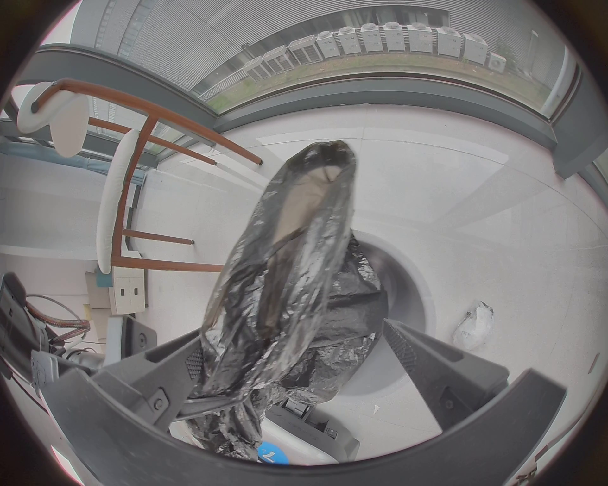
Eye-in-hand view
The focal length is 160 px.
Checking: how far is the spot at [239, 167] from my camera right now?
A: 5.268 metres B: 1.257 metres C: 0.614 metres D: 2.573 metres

C

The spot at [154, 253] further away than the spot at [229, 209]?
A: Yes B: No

A

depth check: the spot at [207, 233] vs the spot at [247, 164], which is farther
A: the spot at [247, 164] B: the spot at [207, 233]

B

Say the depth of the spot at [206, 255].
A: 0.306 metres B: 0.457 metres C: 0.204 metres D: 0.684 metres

D

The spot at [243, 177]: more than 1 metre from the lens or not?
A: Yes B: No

B

